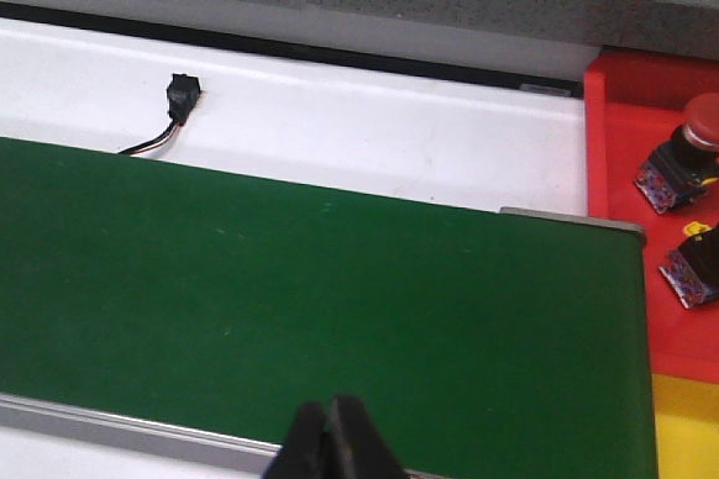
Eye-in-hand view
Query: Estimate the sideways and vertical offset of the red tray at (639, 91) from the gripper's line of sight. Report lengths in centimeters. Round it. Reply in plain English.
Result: To point right at the red tray at (639, 91), I need to shift 23cm right and 4cm up.
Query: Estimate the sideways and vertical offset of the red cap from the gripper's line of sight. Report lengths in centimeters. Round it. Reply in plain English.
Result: To point right at the red cap, I need to shift 22cm right and 4cm up.
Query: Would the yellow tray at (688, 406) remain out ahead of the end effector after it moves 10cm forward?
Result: yes
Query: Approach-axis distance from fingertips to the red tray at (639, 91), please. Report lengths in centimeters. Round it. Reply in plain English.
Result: Measured along the approach axis, the fingertips are short of the red tray at (639, 91) by 38cm.
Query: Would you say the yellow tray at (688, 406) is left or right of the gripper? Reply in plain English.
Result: To bring the tool in line with the yellow tray at (688, 406), nudge it right.
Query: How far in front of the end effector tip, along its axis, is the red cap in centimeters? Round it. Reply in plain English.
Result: Ignoring sideways offset, the red cap is ahead of the fingertips along the gripper's pointing direction by 28cm.
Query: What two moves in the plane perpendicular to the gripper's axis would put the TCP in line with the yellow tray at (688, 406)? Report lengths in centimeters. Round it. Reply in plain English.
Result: The in-plane displacement from the gripper axis to the yellow tray at (688, 406) amounts to 20cm right and 11cm down.
